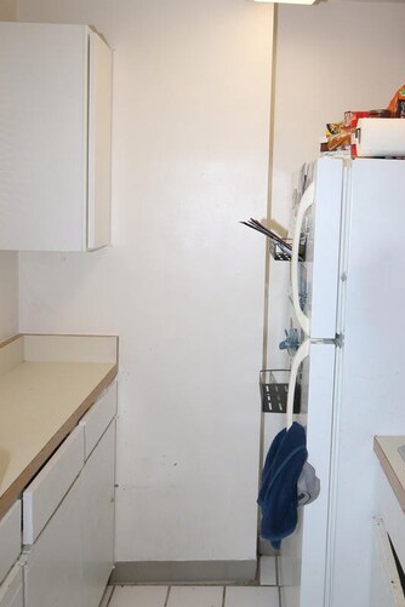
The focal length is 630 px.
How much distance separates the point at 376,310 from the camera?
1723mm

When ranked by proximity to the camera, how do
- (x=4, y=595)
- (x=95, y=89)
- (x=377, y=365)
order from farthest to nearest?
(x=95, y=89) → (x=377, y=365) → (x=4, y=595)

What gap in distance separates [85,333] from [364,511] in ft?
4.64

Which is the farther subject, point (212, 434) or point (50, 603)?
point (212, 434)

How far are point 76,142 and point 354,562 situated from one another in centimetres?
169

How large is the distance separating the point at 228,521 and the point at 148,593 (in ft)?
1.44

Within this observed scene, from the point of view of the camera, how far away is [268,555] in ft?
9.33

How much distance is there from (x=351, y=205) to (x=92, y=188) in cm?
104

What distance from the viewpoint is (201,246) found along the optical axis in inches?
104

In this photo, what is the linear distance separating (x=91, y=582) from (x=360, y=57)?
2335 millimetres

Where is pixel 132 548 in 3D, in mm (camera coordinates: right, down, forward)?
(-294, 1057, 2739)

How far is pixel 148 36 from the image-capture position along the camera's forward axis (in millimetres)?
2584

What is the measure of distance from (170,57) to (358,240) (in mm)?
1324

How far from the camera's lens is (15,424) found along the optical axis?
6.34 ft

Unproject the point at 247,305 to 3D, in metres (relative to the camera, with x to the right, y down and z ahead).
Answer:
(0.20, 0.01, 2.64)

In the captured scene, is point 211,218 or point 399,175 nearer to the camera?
point 399,175

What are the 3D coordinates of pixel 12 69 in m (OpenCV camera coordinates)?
(-0.66, -0.83, 2.34)

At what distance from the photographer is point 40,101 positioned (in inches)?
92.1

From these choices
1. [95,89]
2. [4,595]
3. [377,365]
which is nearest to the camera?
[4,595]

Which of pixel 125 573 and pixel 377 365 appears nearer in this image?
pixel 377 365

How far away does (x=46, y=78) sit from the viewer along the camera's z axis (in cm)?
233

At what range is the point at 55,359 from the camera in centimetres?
271

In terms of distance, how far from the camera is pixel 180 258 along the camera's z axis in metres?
2.65
